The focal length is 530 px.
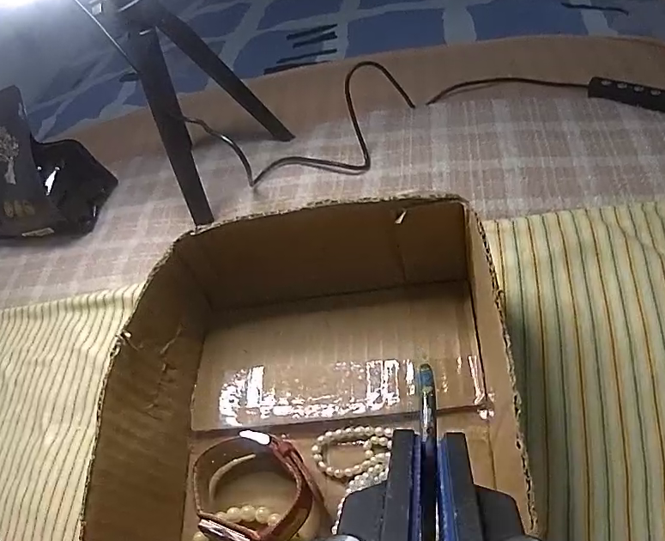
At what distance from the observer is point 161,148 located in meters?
0.492

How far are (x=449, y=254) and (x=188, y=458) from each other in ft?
0.573

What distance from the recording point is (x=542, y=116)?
14.42 inches

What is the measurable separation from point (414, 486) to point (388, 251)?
18.6 cm

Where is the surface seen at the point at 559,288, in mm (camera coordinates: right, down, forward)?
(122, 9, 266)

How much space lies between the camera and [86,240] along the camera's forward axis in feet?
1.413

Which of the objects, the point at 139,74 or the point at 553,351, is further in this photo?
the point at 139,74

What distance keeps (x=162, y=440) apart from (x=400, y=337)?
0.441 ft

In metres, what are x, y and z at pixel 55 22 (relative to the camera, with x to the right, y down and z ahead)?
(-0.570, -0.492, 0.869)

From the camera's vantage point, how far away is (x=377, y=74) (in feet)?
1.532

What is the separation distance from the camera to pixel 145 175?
469 mm

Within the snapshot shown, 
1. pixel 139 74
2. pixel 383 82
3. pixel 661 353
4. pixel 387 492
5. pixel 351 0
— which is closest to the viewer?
pixel 387 492

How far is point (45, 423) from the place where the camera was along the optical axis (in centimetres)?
31.3

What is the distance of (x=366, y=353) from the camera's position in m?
0.270

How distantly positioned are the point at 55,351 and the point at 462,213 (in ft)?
0.984

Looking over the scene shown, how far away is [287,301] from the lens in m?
0.306
